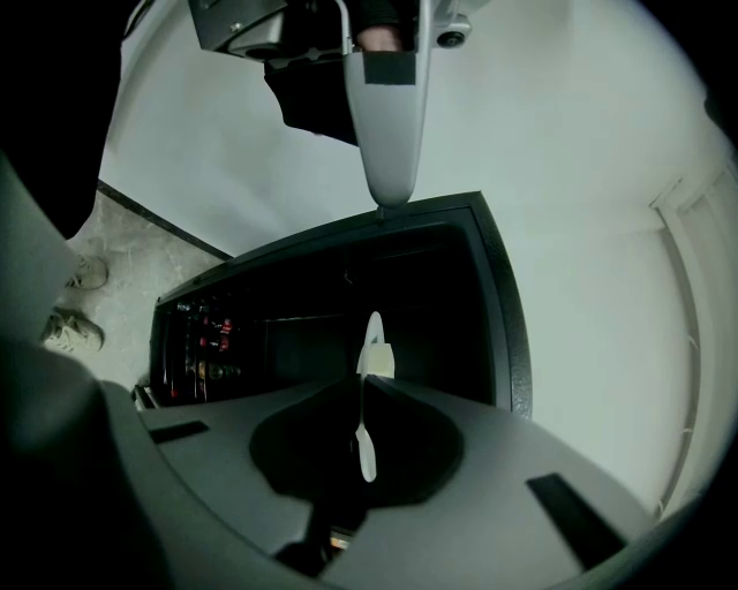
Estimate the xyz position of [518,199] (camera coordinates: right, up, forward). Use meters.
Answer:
(0.532, 0.335, 0.466)

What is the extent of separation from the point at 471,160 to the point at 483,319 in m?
0.501

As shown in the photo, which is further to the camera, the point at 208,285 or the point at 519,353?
the point at 208,285

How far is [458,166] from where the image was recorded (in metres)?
0.396

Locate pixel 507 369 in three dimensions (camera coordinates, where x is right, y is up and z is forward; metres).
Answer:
(0.103, -0.057, 0.104)

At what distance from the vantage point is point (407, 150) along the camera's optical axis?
6.5 centimetres

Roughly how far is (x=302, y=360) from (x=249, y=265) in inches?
14.70

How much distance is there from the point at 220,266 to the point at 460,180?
64.3cm

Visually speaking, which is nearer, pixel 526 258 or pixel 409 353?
pixel 409 353

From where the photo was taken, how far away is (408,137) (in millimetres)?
60

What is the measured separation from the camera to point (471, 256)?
0.456ft

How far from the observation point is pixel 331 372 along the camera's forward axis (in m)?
0.467

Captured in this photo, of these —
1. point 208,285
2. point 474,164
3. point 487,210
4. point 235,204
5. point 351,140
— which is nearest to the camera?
point 351,140

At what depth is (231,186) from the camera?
413 mm

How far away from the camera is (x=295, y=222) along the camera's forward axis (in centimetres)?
61.8

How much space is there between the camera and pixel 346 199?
20.91 inches

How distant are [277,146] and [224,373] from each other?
0.692m
